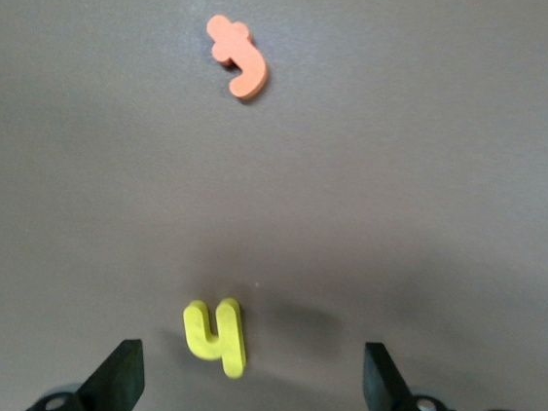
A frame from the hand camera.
| camera-to-spot at (498, 259) distance | 0.152 metres |
| point-to-point distance the spot at (192, 363)–the spot at (434, 140) | 0.142 metres |
| the spot at (90, 286) z-depth | 0.171 metres |
| real distance the spot at (92, 280) to the spot at (132, 235) | 0.029 metres |
| range to the spot at (132, 235) | 0.166 metres |
| the spot at (192, 363) distance to camera | 0.170 metres |
